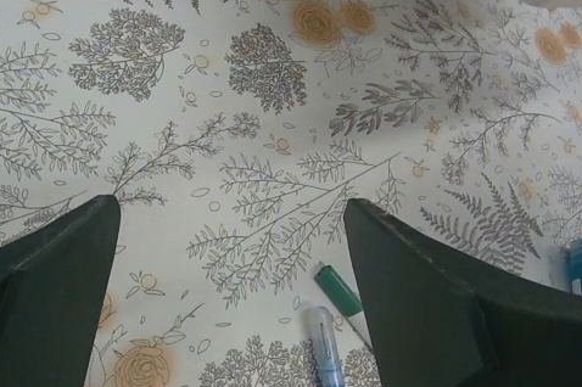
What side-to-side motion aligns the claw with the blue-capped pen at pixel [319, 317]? Right 1.9 inches.
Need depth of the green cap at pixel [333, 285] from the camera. 11.0 inches.
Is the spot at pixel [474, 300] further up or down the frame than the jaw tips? Down.
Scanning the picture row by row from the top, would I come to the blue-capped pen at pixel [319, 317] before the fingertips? No.
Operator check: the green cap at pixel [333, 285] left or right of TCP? Right.
